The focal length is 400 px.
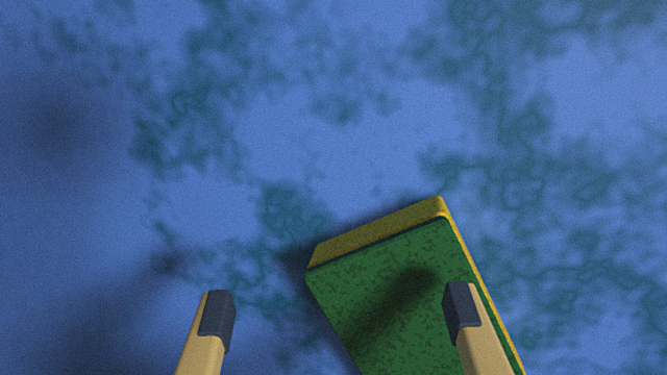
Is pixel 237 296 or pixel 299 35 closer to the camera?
pixel 299 35

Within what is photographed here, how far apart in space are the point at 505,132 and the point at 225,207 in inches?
4.93

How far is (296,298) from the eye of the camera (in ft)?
0.64

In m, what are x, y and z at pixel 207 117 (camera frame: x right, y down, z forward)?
(-0.054, -0.030, 0.172)

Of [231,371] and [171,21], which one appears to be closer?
[171,21]

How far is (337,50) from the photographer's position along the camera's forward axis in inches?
6.05

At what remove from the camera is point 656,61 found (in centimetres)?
13.8

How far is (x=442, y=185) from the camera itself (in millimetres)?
165

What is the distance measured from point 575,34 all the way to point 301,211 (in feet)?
0.41

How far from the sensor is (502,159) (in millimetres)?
158

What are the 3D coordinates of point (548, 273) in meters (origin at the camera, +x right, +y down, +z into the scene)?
(0.092, 0.037, 0.170)

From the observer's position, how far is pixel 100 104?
0.584 ft

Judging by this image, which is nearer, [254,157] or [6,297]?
[254,157]

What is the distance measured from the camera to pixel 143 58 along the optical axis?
168mm

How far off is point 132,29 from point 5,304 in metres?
0.18

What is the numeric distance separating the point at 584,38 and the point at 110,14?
0.18 m

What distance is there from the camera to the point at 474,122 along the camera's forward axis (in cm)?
15.4
